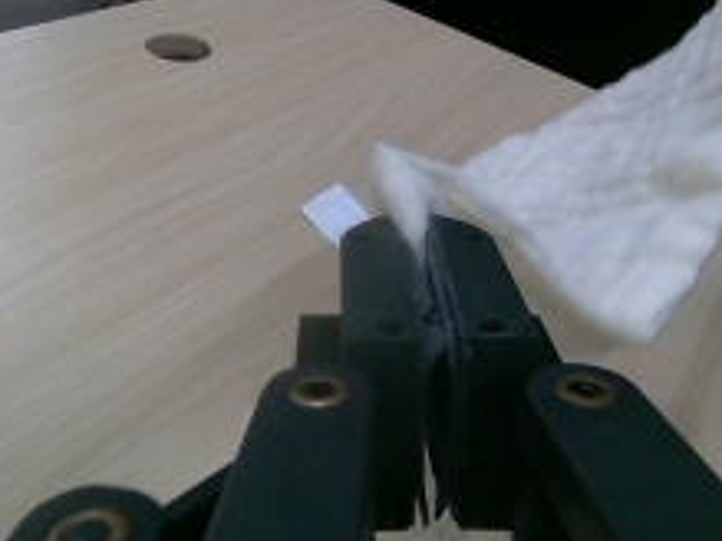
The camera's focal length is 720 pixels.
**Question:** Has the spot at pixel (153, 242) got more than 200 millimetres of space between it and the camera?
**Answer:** Yes.

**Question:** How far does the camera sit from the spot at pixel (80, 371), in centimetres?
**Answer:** Roughly 29 centimetres.

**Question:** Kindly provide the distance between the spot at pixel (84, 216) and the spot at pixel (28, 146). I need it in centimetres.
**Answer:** Roughly 7 centimetres.

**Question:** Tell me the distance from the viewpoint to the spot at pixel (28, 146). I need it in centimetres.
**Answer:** Roughly 40 centimetres.

